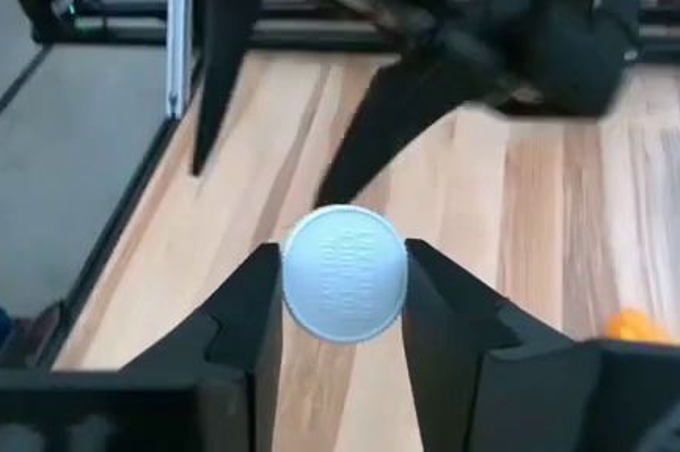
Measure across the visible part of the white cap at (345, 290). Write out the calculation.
Real span ≈ 2.8 cm
Endpoints: (345, 206), (345, 342)
Span in the image = 342 - 206 = 136 px
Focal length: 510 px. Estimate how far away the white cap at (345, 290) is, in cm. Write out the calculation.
Depth = focal length × real span / span in the image = 510 × 2.8 / 136 = 10.5 cm
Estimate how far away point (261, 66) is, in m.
0.58
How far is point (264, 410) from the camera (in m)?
0.08
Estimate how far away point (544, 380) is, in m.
0.05
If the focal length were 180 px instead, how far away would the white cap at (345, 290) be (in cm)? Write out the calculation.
Depth = focal length × real span / span in the image = 180 × 2.8 / 136 = 3.7 cm
